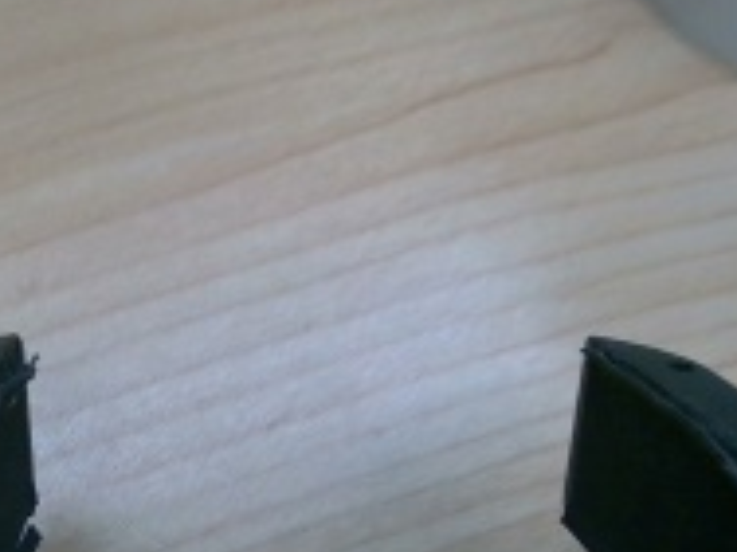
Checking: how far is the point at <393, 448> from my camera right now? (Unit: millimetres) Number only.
126
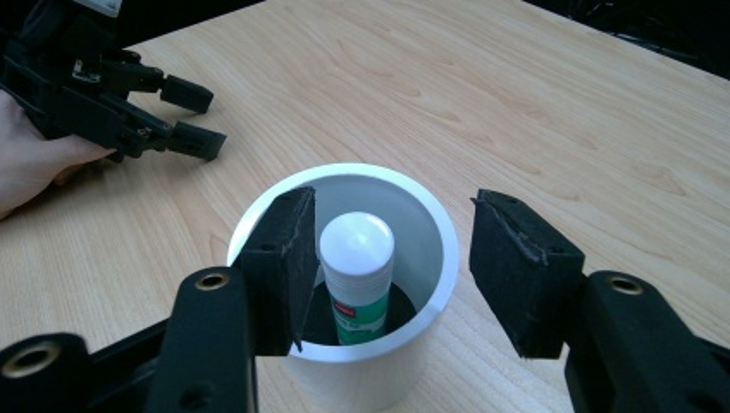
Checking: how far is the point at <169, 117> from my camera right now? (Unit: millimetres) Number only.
351
